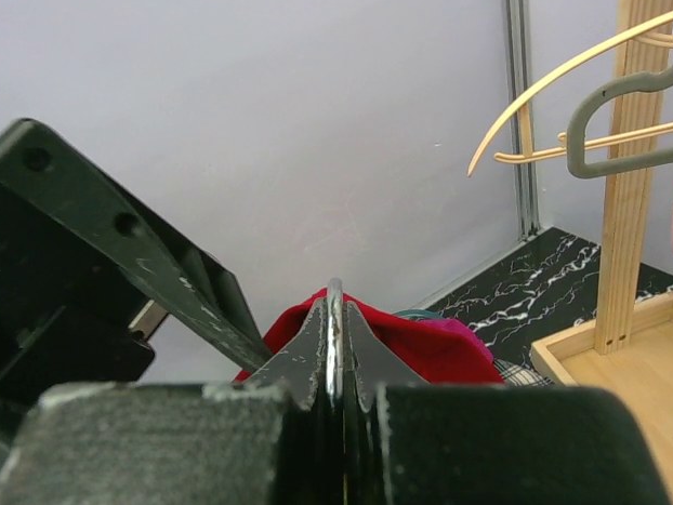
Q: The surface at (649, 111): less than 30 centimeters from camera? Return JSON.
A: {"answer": false}
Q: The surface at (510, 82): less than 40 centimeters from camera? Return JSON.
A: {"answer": false}
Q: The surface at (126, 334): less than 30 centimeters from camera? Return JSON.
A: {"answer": true}
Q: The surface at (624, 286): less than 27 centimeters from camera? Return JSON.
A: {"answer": false}
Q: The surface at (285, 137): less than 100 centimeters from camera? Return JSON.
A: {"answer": true}
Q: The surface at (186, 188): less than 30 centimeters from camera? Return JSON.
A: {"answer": false}
